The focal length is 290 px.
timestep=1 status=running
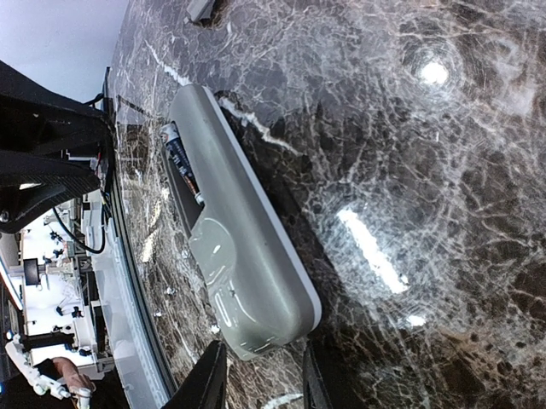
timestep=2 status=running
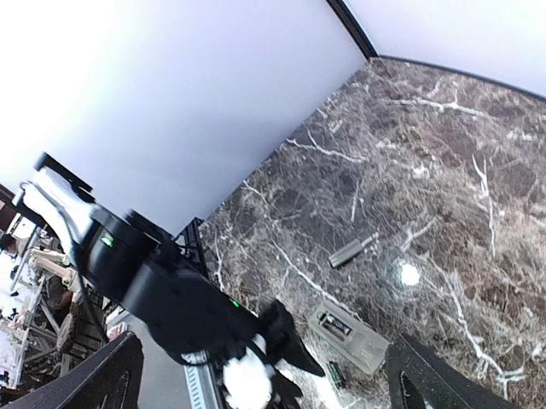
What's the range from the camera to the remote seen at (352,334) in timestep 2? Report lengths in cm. 34.2 cm
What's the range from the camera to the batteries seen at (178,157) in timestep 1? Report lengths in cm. 12.5 cm
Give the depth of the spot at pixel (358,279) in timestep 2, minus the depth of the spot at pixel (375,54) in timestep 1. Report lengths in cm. 33.3 cm
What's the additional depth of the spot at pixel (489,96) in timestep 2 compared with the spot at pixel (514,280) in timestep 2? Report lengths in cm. 14.5 cm
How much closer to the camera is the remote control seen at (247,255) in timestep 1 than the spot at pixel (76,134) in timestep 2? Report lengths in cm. 53.1 cm
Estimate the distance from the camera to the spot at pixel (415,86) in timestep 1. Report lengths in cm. 6.6 cm
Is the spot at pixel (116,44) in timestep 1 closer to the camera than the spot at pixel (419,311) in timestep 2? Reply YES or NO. NO
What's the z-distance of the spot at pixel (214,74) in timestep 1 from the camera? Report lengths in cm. 14.7 cm
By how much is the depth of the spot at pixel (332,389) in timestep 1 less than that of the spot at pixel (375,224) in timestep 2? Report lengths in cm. 38.0 cm
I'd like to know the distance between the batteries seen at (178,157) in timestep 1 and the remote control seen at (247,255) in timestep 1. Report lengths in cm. 5.8 cm
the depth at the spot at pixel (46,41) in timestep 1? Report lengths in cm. 41.2 cm
